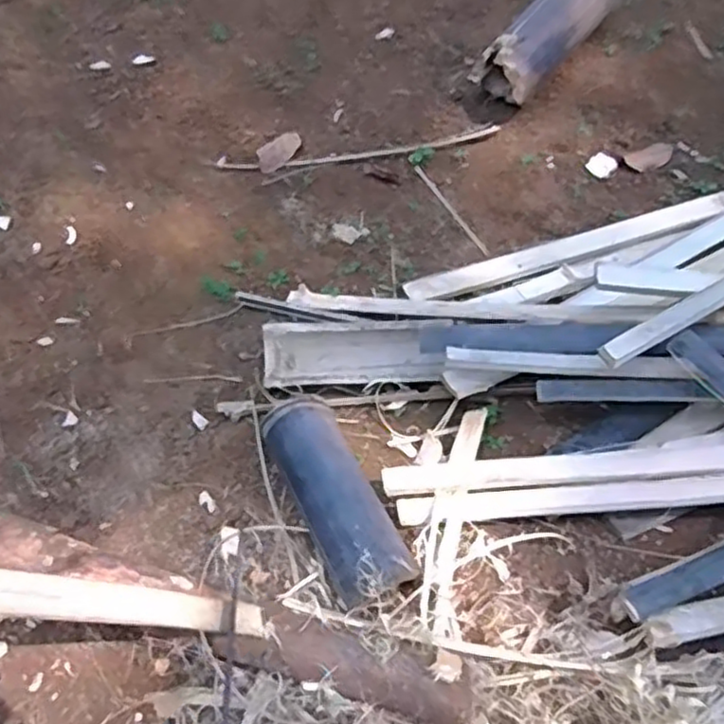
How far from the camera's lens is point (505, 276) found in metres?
1.002

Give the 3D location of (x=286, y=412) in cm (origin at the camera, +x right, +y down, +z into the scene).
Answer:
(-9.0, 6.0, 82.5)

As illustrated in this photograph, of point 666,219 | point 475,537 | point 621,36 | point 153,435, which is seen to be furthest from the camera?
point 621,36

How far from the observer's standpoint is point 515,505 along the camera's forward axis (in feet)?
2.548

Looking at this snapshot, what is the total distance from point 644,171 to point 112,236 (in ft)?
2.747

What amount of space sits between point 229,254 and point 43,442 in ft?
1.273

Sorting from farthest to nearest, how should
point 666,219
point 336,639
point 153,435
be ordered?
point 666,219 > point 153,435 > point 336,639

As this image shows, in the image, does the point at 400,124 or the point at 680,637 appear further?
the point at 400,124

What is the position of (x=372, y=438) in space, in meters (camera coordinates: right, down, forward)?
(0.013, 0.096, 0.877)

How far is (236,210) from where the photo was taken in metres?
1.097

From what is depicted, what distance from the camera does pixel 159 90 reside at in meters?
1.253

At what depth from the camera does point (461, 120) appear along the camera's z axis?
1.217 meters

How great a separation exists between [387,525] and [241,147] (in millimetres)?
718

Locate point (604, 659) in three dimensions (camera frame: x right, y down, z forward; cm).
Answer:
(23.9, 29.6, 70.1)

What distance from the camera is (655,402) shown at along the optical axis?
852 mm

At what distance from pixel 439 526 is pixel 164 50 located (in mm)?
1041

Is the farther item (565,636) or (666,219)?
(666,219)

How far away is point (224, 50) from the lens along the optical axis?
1306 millimetres

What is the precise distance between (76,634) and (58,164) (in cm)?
76.5

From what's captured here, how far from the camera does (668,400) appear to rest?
818 mm

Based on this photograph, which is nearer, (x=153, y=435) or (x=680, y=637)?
(x=680, y=637)

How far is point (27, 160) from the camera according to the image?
1.141 meters

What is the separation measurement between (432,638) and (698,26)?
121.0cm
